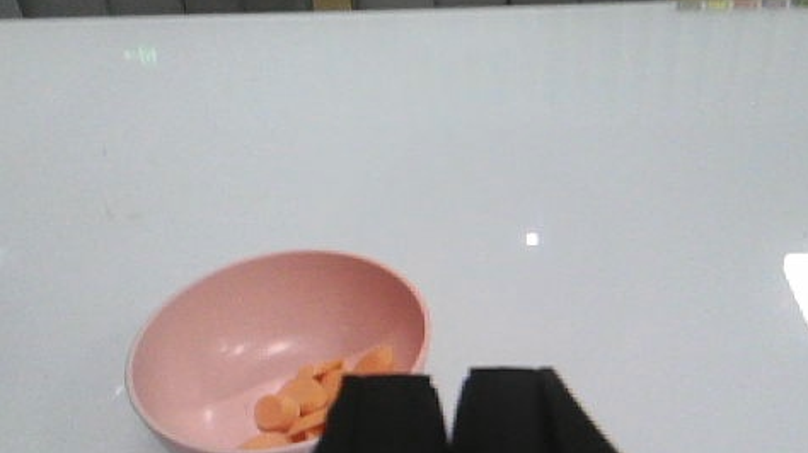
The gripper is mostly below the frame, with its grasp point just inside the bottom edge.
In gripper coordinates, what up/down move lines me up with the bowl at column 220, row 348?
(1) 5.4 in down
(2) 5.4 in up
(1) 5.4 in down

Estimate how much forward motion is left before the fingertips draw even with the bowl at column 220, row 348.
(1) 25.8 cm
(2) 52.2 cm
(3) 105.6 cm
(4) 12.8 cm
(1) 25.8 cm

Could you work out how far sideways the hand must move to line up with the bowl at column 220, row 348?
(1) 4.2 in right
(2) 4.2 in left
(2) 4.2 in left

